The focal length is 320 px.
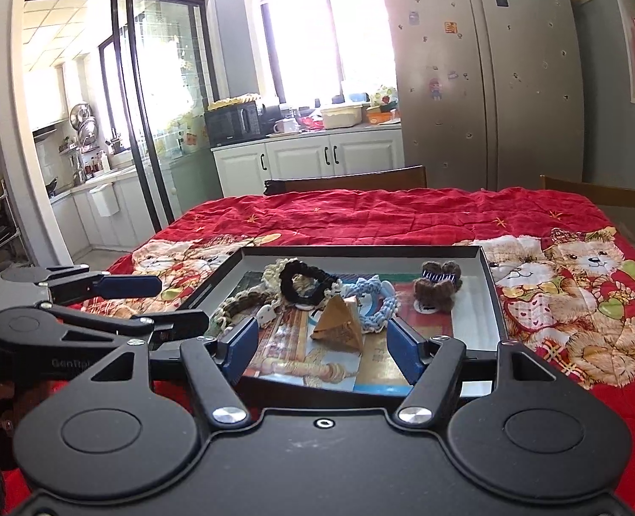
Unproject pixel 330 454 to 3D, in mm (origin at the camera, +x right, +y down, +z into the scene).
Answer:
(2, 35, 48)

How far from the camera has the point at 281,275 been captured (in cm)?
34.5

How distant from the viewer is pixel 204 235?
1.979 ft

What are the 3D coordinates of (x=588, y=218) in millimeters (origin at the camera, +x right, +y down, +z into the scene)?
(464, -62, 390)

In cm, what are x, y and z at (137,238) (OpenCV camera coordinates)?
(-164.2, -16.7, 256.1)

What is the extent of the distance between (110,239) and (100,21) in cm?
238.8

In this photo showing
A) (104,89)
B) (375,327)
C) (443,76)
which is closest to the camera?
(375,327)

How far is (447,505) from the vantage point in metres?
0.034

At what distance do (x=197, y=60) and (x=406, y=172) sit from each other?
7.037ft

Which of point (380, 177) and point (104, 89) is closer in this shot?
point (380, 177)

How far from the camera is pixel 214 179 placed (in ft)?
7.585

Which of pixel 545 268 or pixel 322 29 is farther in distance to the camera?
pixel 322 29

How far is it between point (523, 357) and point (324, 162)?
1.906 m

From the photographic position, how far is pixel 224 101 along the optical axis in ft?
6.434

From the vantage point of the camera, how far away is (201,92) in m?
2.100

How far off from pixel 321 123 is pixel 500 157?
3.817 ft

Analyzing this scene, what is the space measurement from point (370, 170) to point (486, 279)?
63.29 inches

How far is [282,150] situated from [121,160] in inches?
88.92

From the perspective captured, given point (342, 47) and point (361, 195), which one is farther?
point (342, 47)

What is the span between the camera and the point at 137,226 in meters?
2.482

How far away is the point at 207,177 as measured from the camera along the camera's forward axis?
7.403 feet

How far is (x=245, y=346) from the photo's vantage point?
0.110m

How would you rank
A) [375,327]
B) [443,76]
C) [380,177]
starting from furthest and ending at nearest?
[443,76], [380,177], [375,327]
